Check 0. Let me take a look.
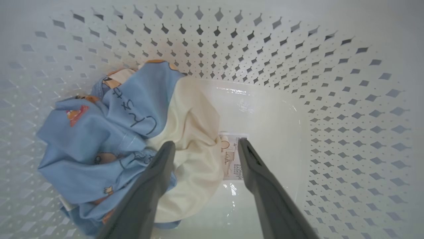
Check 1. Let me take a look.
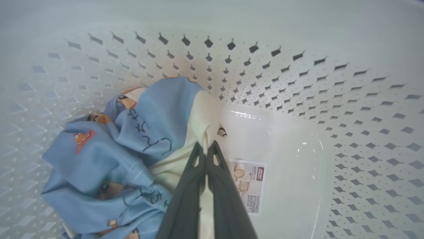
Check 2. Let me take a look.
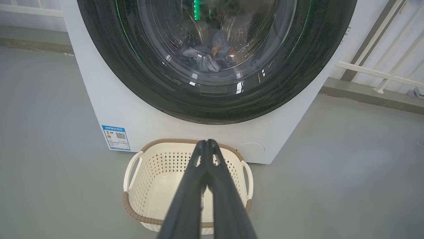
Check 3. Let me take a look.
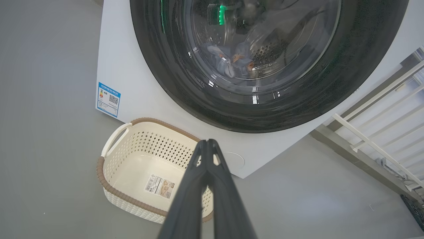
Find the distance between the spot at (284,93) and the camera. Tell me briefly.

Roughly 14.0 inches from the viewpoint.

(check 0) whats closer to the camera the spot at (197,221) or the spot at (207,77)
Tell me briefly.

The spot at (207,77) is closer.

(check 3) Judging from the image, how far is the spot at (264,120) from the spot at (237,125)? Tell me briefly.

Around 2.6 inches.

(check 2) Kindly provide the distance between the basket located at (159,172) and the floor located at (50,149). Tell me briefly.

About 14.0 inches, straight-line.

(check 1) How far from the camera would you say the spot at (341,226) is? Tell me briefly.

Depth: 5.2 inches.

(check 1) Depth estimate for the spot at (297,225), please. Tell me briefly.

6.7 inches, roughly.

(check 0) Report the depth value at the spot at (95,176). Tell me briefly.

Roughly 5.1 inches.

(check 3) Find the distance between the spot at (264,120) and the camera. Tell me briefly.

I'd estimate 15.0 inches.

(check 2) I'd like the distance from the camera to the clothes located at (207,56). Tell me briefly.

Estimated at 16.1 inches.

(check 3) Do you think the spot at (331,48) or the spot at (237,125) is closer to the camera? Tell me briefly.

I'd say the spot at (331,48).

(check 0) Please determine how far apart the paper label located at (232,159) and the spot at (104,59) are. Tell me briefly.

It comes to 7.1 inches.

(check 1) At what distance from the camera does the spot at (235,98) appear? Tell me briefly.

The depth is 6.3 inches.

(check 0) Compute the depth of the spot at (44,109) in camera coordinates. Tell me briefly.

Around 5.5 inches.

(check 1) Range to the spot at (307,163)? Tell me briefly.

Around 6.7 inches.

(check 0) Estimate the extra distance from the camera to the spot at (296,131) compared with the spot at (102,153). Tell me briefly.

About 1.5 inches.

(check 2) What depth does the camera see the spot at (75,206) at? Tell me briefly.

15.4 inches or so.

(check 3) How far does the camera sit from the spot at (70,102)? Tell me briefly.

Depth: 18.9 inches.

